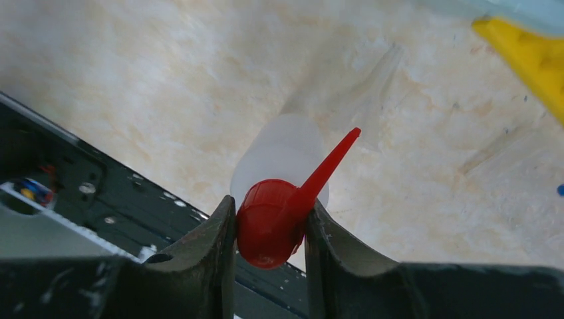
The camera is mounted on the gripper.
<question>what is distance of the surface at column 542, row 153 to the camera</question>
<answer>0.296 metres</answer>
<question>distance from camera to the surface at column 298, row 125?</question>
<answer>0.303 metres</answer>
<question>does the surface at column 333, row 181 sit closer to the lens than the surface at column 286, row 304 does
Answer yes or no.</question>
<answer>yes</answer>
